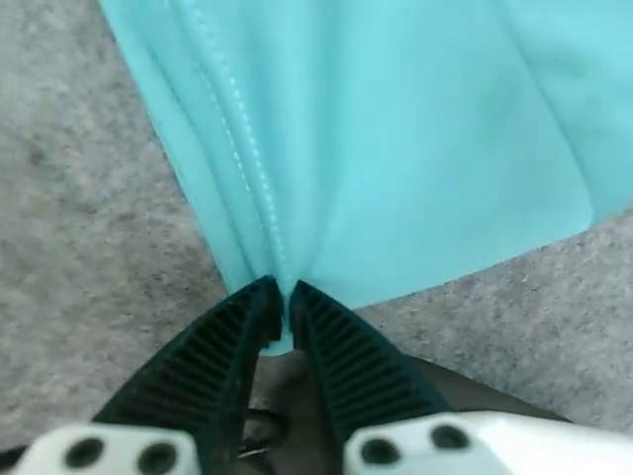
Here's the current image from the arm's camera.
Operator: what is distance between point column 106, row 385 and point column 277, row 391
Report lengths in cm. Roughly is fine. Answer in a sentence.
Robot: Measured point to point, point column 106, row 385 and point column 277, row 391 are 6 cm apart.
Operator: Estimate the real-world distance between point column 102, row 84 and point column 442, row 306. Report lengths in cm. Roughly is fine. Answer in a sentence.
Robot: In the real scene, point column 102, row 84 and point column 442, row 306 are separated by 13 cm, point to point.
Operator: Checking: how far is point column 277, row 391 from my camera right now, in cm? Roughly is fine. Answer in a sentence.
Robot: Point column 277, row 391 has a depth from the camera of 16 cm.
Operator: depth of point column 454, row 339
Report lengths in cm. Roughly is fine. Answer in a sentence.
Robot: Seen from the camera, point column 454, row 339 lies at a depth of 17 cm.
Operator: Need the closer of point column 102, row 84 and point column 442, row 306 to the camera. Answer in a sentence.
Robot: Between point column 102, row 84 and point column 442, row 306, the one closer to the camera is point column 102, row 84.
